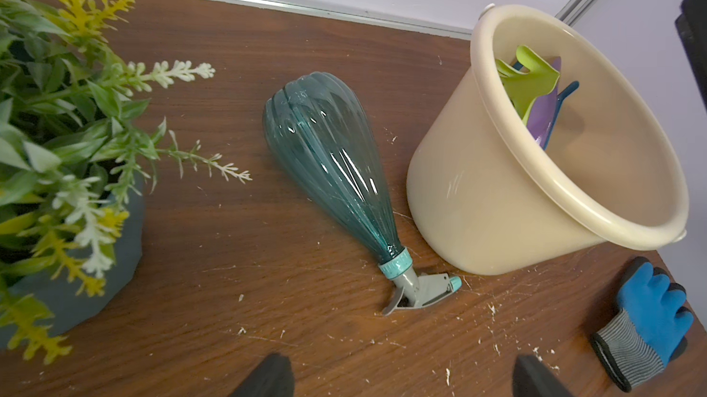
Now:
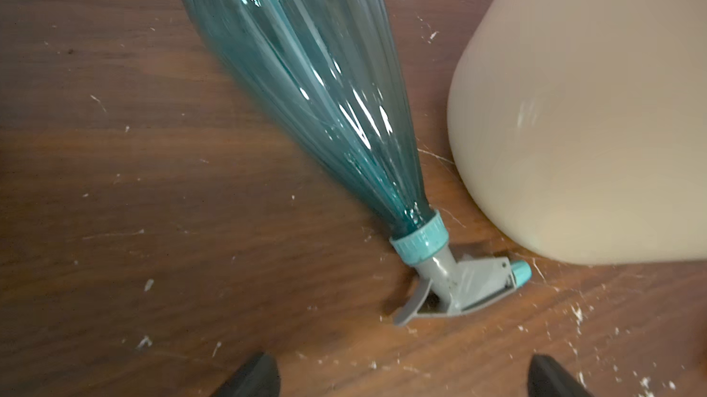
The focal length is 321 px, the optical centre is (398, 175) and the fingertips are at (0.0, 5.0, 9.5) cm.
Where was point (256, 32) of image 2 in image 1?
[311, 155]
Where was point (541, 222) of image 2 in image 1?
[465, 252]
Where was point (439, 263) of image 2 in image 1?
[407, 277]
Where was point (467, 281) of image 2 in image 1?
[424, 288]
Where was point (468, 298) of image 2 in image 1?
[425, 298]
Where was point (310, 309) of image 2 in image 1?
[333, 309]
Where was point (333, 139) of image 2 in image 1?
[346, 209]
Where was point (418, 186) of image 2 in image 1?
[394, 233]
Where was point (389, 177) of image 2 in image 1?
[376, 229]
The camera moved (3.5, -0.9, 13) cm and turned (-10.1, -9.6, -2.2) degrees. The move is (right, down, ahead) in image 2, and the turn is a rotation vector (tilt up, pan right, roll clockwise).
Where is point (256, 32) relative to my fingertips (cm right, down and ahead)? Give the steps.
Same point in image 1: (311, 155)
Lens distortion: small
Without the rotation = (311, 155) rotated by (10.1, 9.6, 2.2) degrees = (367, 96)
Shift in x = 367 - 256 = 111 px
Pixels from centre = 367 - 398 = -31 px
Depth = (focal length * move right - pixels from centre * move ahead) / shift = (321 * 3.5 - (-31) * 13) / 111 = (1123.5 - (-403)) / 111 = 1526.5 / 111 = 13.8 cm
Right of the camera ~ -6.1 cm
Down from the camera ~ -5.7 cm
Offset = (right, down, depth) - fingertips = (-6.1, -5.7, 13.8) - (0.0, 5.0, 9.5) = (-6.1, -10.7, 4.3) cm
If I closed now, would that point be between the fingertips? no
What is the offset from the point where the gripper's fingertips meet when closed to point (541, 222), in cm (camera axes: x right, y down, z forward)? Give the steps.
Same point in image 1: (465, 252)
Lens distortion: small, but non-square pixels can throw off triangulation
Depth ~ 16.7 cm
Right of the camera ~ 7.5 cm
Down from the camera ~ 2.3 cm
Offset = (right, down, depth) - fingertips = (7.5, 2.3, 16.7) - (0.0, 5.0, 9.5) = (7.5, -2.7, 7.2) cm
If I closed now, would that point be between the fingertips? no
